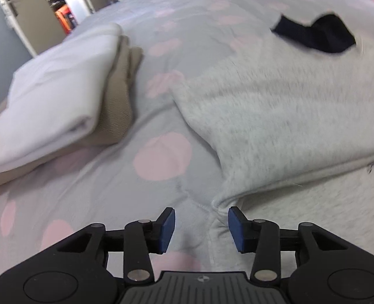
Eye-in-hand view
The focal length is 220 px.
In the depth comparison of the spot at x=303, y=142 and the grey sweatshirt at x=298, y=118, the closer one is the spot at x=303, y=142.
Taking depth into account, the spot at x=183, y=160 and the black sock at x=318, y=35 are 12 inches apart.
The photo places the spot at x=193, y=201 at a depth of 9 inches.
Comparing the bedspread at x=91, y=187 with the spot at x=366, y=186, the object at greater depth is the bedspread at x=91, y=187.
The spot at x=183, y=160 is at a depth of 10 inches.
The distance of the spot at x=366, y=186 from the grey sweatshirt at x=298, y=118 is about 4 inches.
